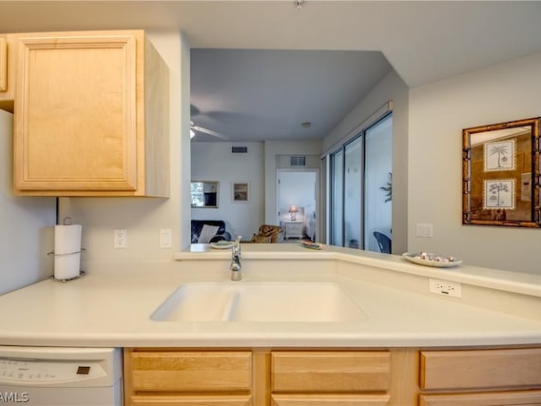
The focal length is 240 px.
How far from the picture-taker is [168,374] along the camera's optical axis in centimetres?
82

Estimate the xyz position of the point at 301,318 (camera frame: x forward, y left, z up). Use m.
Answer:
(1.33, -0.17, -0.64)

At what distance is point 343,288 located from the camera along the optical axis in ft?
4.20

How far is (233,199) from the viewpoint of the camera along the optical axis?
5777mm

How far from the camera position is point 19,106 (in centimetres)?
111

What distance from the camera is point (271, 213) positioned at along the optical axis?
220 inches

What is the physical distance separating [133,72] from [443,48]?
202 cm

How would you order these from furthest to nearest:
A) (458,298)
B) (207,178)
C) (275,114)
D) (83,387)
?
(207,178) > (275,114) > (458,298) > (83,387)

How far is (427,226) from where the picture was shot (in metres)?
2.18

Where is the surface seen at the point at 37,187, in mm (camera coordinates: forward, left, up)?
(1112, 1122, 74)

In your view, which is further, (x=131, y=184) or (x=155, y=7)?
(x=155, y=7)

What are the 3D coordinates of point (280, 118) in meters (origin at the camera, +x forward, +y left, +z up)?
(4.13, -0.18, 1.48)

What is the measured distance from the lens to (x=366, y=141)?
335cm

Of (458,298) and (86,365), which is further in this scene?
(458,298)

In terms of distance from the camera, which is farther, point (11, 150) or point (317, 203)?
point (317, 203)

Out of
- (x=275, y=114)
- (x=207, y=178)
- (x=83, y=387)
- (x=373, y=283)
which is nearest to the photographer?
(x=83, y=387)

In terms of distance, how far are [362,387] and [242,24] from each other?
1.94 meters

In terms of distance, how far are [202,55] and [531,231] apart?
3076mm

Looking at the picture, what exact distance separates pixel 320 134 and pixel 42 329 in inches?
201

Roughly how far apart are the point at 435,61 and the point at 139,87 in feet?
6.88

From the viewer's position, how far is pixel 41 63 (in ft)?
3.67

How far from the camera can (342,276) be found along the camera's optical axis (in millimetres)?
1474

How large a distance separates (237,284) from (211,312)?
0.20 meters
